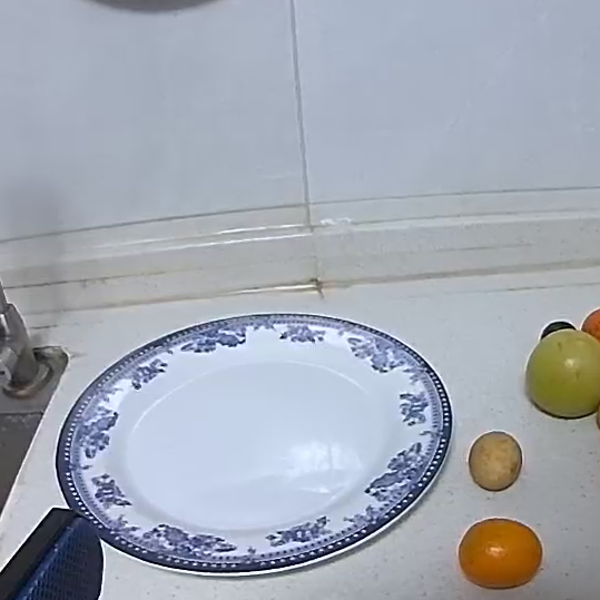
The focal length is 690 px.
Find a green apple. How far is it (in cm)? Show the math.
Pixel: (567, 365)
Edges: (568, 330), (568, 417)
Size in pixels = 417 − 330 = 87 px
Physical size ≈ 4.9 cm
Depth = focal length × physical size / size in pixels = 690 × 4.9 / 87 = 38.9 cm
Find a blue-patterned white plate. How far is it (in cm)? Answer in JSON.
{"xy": [257, 441], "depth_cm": 36.9}
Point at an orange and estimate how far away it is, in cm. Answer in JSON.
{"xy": [499, 551], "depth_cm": 27.1}
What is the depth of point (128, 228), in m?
0.51
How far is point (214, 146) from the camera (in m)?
0.48
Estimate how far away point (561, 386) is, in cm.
36.7
